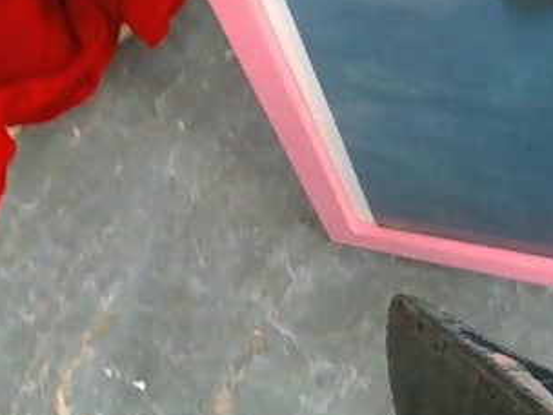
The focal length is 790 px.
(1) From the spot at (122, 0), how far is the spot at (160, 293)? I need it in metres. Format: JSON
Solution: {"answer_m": 0.192}
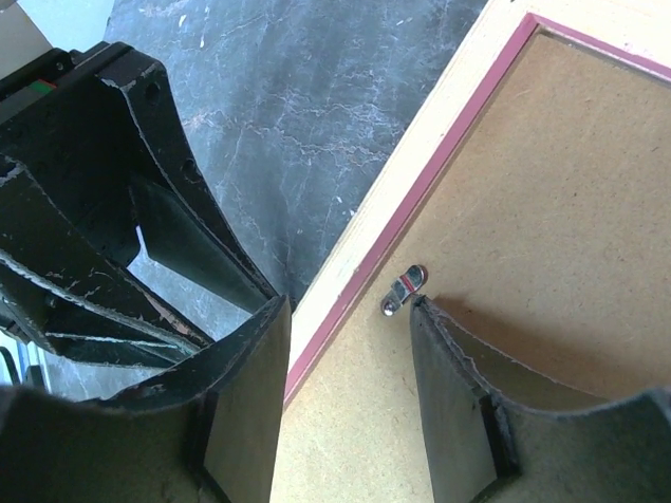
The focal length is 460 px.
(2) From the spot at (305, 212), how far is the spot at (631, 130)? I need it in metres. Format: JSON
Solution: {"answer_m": 0.139}
